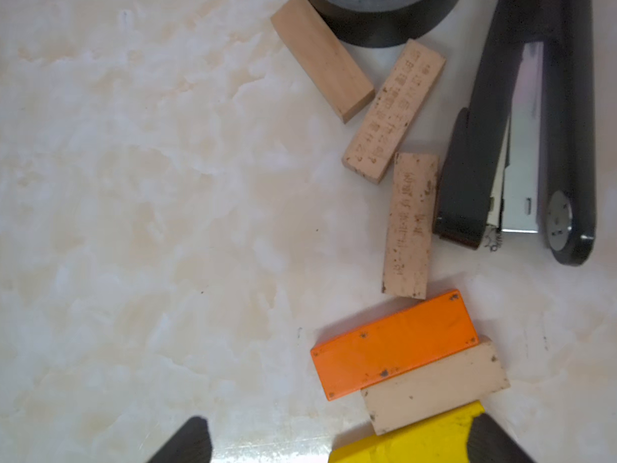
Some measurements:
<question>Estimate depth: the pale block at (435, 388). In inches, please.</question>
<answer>about 7.1 inches</answer>
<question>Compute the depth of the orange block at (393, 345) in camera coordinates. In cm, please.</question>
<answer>about 18.7 centimetres</answer>
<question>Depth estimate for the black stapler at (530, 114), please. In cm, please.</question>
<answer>about 17.1 centimetres</answer>
